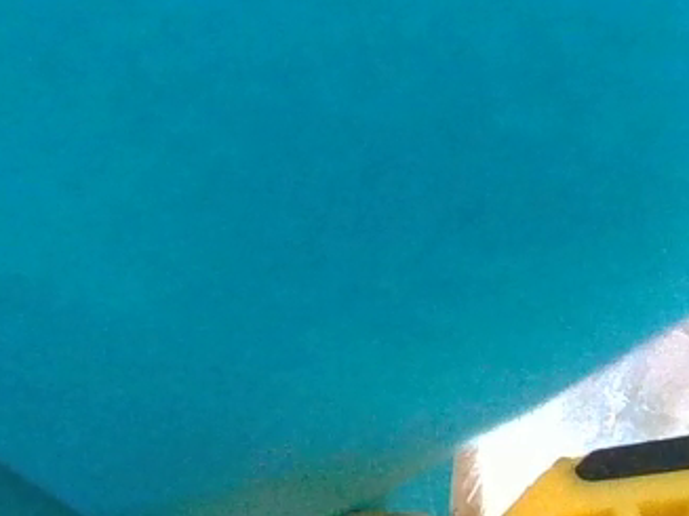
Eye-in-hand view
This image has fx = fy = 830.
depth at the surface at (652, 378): 16 cm
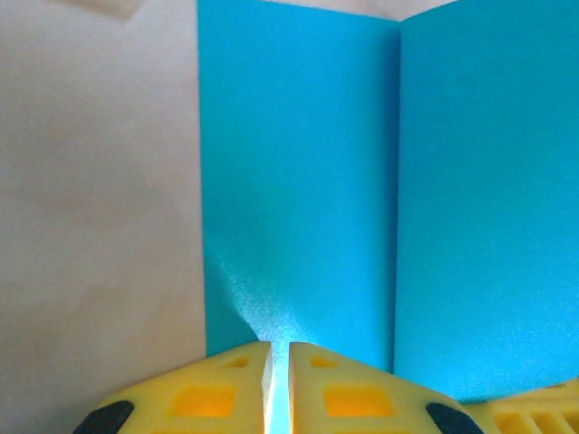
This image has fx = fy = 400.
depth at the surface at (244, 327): 8 cm
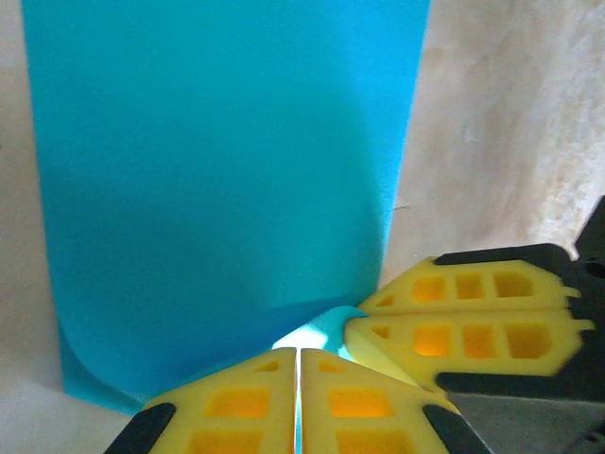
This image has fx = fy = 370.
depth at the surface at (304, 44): 8 cm
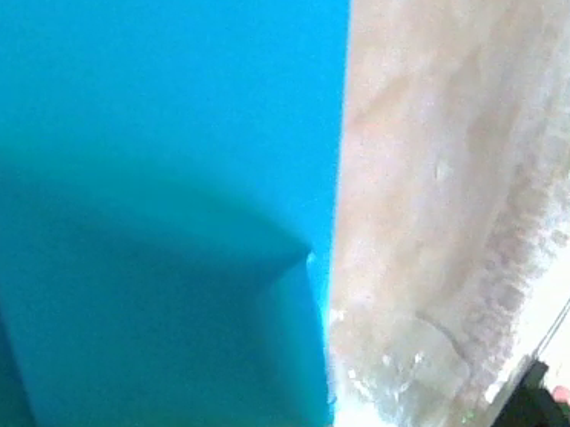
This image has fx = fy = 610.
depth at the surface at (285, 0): 7 cm
